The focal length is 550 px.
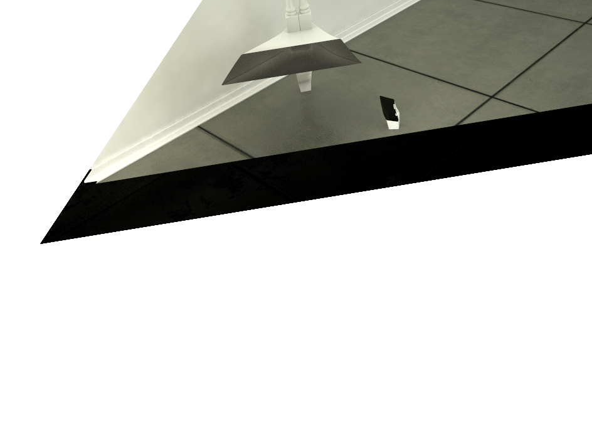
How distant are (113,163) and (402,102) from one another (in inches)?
33.0

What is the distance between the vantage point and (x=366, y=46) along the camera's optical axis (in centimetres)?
188

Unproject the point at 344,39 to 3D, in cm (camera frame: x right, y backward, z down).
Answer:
(17, -193, -65)

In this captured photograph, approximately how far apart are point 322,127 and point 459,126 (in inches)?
16.9

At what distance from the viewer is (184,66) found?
5.06 ft

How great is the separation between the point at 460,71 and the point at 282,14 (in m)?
0.59

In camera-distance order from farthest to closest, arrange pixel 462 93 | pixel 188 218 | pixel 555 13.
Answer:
pixel 555 13
pixel 462 93
pixel 188 218

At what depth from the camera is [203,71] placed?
159cm

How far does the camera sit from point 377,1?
6.51ft

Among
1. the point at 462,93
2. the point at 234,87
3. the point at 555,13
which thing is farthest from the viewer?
the point at 555,13

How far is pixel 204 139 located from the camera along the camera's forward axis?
158 centimetres

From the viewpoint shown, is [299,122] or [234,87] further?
[234,87]

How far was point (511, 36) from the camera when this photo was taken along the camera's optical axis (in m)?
1.80

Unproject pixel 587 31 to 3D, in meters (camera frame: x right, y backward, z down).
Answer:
(0.96, -1.77, -0.63)

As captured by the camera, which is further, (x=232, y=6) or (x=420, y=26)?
(x=420, y=26)

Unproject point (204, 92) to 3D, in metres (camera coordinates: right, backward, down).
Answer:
(-0.27, -1.63, -0.39)

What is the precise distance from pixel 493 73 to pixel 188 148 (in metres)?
0.94

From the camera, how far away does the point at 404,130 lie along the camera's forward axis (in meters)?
1.49

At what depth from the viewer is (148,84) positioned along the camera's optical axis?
1488mm

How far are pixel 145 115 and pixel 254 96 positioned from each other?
1.18 ft

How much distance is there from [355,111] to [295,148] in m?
0.23

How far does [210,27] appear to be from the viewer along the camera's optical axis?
5.05 ft

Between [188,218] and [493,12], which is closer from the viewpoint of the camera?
[188,218]
